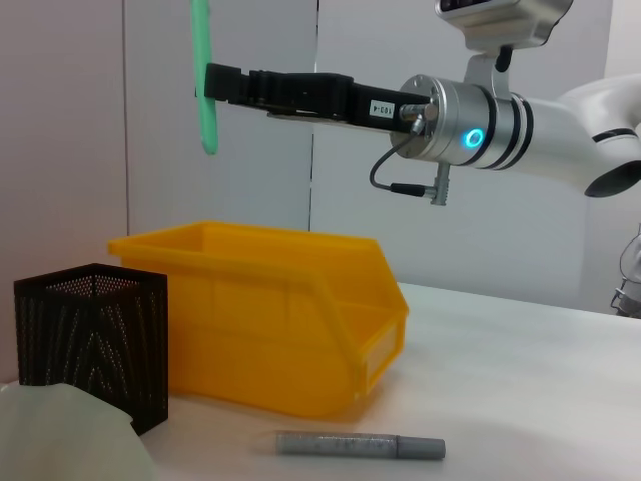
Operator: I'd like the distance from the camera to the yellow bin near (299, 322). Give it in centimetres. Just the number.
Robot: 44
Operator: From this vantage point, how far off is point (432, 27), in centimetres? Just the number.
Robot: 85
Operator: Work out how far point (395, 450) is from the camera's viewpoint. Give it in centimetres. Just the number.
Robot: 41
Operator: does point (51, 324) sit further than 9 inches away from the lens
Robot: Yes
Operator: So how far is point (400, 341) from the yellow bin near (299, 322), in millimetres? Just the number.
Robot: 128
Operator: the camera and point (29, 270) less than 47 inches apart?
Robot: Yes
